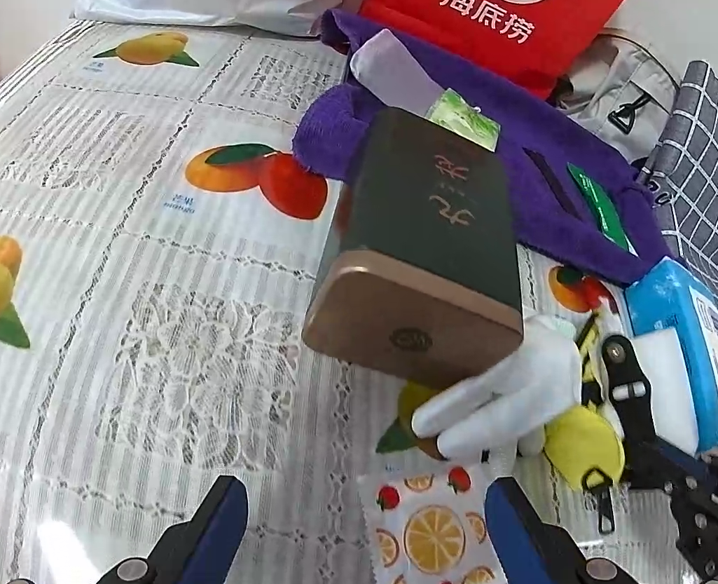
[INFO] nearer of the surface at (223, 89) and the surface at (312, 549): the surface at (312, 549)
[INFO] greater camera distance (the surface at (246, 568), the surface at (654, 453)): the surface at (654, 453)
[INFO] est. distance the surface at (246, 568) to the surface at (312, 549): 27 mm
[INFO] the surface at (536, 209)/the surface at (445, 449) closer to camera: the surface at (445, 449)
[INFO] estimated 3D distance, the surface at (223, 89) to the surface at (536, 209): 232 mm
[INFO] range to the surface at (698, 348): 234 mm
[INFO] point-to-point distance the surface at (654, 453)–the surface at (445, 449): 114 mm
